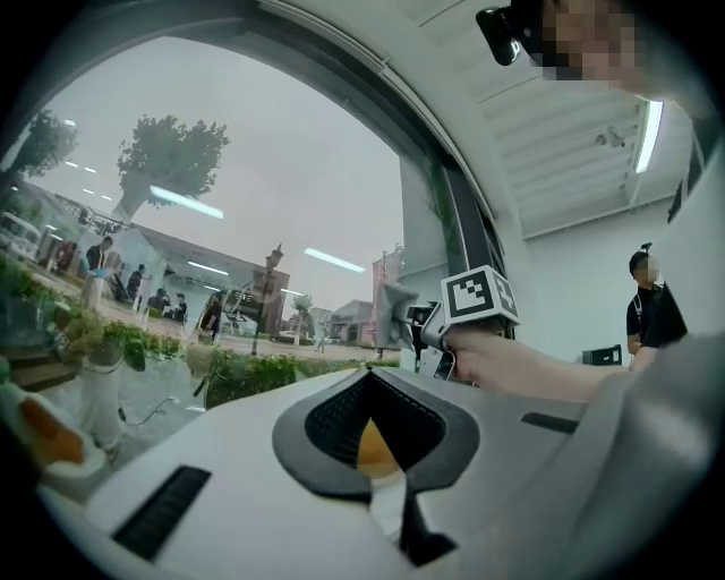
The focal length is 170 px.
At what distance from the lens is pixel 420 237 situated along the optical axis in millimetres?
925

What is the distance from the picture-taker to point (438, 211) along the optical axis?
3.396ft

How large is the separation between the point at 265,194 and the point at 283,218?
4.21 inches

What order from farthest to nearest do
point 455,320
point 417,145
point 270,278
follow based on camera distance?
1. point 417,145
2. point 270,278
3. point 455,320

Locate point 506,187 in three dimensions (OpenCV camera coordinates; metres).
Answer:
(1.307, -0.912, 1.176)

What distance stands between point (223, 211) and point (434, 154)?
1.383 meters

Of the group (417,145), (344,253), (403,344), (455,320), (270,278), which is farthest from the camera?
(417,145)

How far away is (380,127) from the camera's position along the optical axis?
90.0 cm

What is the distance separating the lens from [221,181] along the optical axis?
393mm

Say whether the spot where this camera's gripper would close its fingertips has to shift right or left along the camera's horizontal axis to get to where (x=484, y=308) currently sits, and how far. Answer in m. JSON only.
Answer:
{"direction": "right", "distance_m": 0.122}

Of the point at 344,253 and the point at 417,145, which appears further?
the point at 417,145

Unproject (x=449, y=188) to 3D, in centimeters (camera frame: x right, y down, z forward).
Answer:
(57.2, -66.5, 100.5)

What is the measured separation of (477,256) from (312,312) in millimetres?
822

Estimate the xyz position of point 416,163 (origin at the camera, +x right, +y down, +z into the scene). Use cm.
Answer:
(38.0, -91.2, 108.5)

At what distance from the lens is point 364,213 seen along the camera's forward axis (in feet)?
2.400

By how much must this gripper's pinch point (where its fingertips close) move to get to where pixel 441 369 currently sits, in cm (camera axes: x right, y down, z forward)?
(9.0, 5.5, 8.7)

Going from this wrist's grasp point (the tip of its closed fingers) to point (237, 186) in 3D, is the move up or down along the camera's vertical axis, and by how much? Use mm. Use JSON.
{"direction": "up", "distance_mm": 374}

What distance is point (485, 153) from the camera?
0.942 meters

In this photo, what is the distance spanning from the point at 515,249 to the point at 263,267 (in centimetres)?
200.1

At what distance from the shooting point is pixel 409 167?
1.031 metres

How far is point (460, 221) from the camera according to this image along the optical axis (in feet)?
2.927

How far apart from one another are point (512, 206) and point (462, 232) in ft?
4.059

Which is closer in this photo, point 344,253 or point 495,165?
point 344,253

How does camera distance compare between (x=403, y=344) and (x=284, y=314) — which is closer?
(x=403, y=344)

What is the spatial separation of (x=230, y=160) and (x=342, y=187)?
0.449 metres

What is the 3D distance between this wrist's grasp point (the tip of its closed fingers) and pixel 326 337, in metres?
0.474

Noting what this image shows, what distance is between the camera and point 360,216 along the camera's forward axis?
71.6cm
